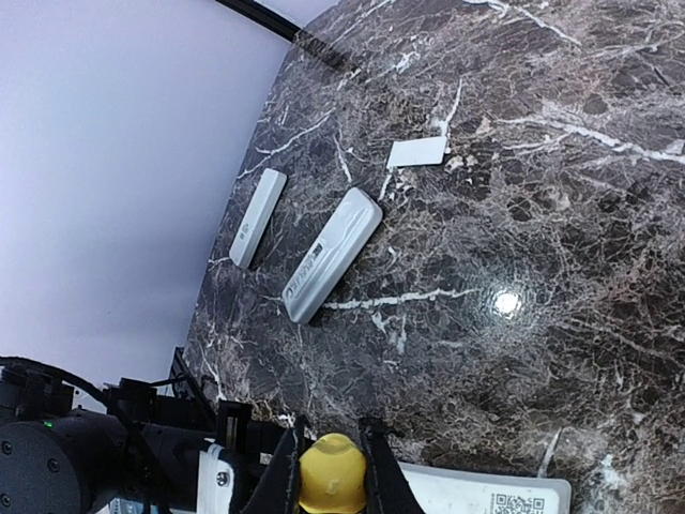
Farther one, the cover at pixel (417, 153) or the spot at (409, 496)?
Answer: the cover at pixel (417, 153)
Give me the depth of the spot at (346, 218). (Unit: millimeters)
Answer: 307 millimeters
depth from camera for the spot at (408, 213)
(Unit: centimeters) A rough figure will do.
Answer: 28 centimeters
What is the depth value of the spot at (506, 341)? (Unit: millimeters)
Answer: 186 millimeters
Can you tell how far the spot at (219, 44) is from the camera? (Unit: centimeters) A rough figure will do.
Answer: 65 centimeters
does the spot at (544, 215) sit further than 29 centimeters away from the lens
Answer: nope
